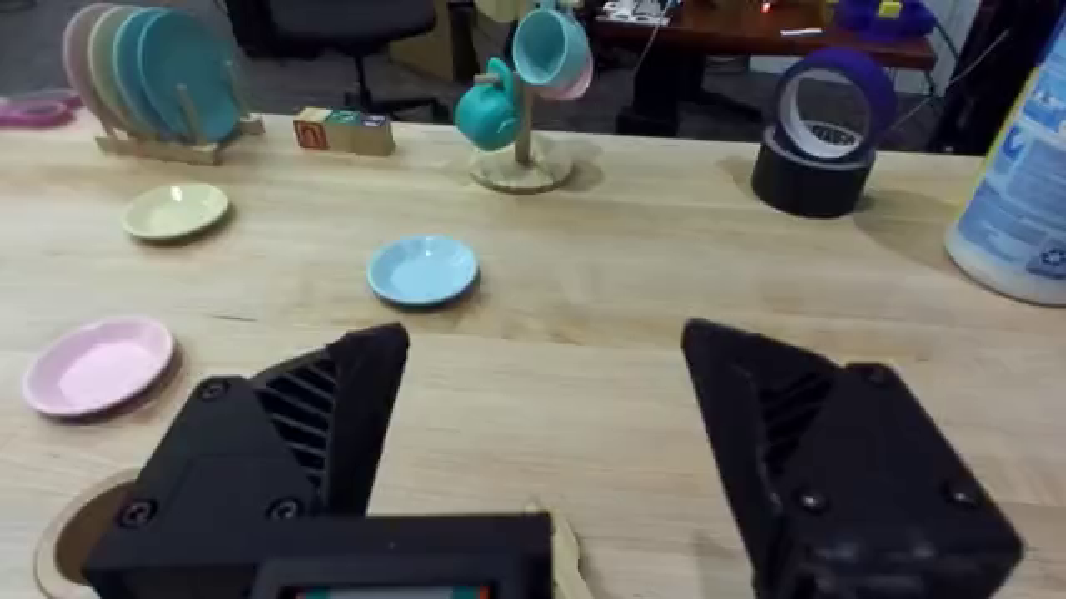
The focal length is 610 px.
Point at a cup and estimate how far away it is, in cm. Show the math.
Position in the image: (550, 47)
Edge pixels: (513, 43), (589, 53)
Size in the image = √((589 − 513)² + (53 − 43)²) = 77 px
True size ≈ 6.1 cm
Distance from the camera = focal length × true size / size in the image = 610 × 6.1 / 77 = 48.3 cm
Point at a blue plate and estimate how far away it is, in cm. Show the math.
Position in the image: (423, 267)
Edge pixels: (368, 272), (477, 272)
Size in the image = 477 − 368 = 109 px
True size ≈ 7.8 cm
Distance from the camera = focal length × true size / size in the image = 610 × 7.8 / 109 = 43.7 cm
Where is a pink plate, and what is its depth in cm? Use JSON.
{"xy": [105, 360], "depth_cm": 37.4}
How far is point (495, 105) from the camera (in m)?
0.50
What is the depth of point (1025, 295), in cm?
43.4
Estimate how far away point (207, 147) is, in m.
0.57
